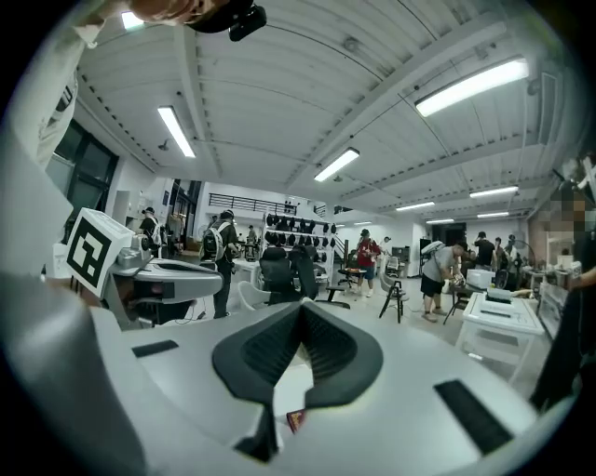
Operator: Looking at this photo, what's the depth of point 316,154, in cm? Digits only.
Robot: 230.0
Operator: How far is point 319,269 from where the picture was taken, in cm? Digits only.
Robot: 360.5
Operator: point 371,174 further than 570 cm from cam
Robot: No.
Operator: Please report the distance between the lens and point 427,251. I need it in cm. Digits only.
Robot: 199.3
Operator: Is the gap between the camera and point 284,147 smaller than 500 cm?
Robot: Yes.
